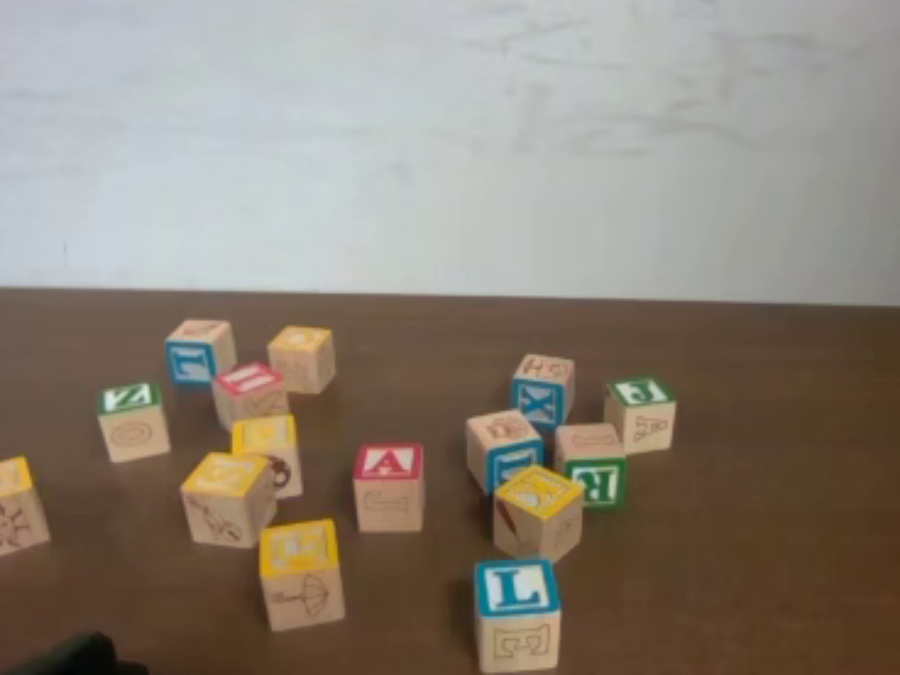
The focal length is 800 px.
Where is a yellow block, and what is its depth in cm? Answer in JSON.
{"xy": [299, 549], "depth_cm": 32.2}
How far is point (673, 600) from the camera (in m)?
0.343
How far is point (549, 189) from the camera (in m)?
0.598
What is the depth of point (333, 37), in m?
0.550
